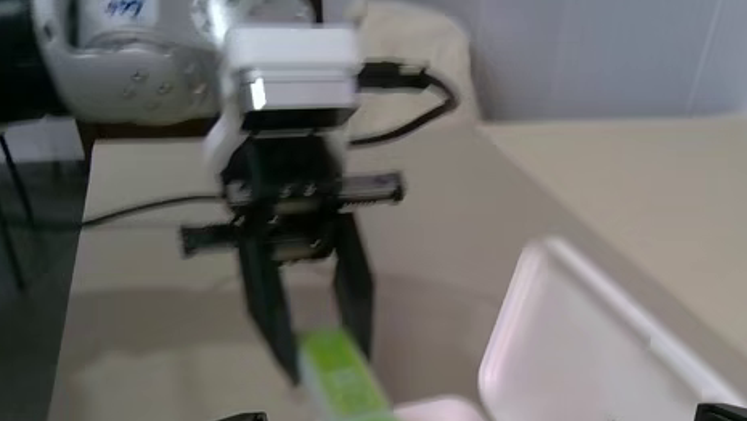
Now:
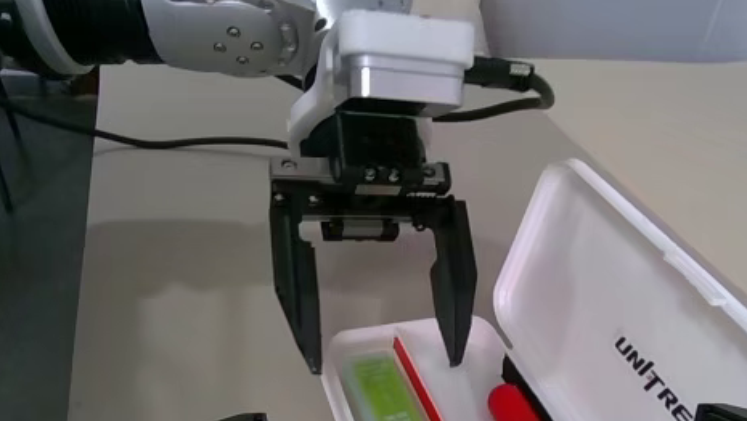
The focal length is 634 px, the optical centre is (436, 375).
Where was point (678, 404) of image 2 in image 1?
out of view
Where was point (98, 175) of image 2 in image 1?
[83, 265]
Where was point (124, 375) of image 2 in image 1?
out of view
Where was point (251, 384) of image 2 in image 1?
out of view
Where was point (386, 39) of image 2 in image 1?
moved
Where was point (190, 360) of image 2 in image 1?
out of view
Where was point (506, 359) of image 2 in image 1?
out of view
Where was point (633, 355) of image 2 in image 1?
out of view
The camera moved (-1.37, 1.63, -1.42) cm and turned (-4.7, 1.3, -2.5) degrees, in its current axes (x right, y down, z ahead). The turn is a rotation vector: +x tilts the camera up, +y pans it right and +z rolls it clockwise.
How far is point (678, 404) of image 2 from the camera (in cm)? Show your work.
In image 1: out of view, so can't triangulate
Depth by eye ≈ 21.4 cm
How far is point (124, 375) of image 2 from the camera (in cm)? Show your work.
In image 1: out of view, so can't triangulate
Depth by eye ≈ 29.6 cm
